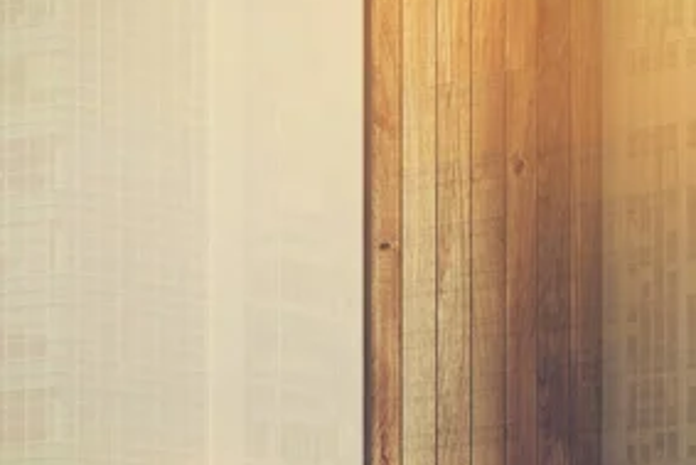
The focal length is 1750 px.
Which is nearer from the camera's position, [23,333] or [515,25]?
[23,333]

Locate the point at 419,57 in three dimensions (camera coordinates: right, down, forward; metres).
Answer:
(0.17, -0.42, 4.22)

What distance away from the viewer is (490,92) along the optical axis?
432cm

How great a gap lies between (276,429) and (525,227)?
849mm

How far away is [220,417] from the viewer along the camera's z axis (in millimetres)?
3893

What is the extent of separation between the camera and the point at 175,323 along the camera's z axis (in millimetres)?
3856

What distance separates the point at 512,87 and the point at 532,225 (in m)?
0.35

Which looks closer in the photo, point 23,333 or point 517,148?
point 23,333

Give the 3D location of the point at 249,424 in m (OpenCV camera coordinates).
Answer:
(-0.22, 0.43, 3.92)

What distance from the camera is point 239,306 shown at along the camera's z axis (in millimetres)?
3942

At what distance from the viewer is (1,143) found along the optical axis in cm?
369

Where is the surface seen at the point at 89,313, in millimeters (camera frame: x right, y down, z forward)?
(-543, 172, 3752)

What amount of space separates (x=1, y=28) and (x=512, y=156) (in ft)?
4.30

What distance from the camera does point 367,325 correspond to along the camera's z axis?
13.5 ft

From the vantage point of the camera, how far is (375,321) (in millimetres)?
4118

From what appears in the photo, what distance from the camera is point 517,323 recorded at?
4320mm

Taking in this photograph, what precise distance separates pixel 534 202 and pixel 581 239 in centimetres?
17

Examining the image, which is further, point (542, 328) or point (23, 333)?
point (542, 328)

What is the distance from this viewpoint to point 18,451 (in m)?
3.64

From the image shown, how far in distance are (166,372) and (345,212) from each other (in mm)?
581

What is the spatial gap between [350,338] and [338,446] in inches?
9.9
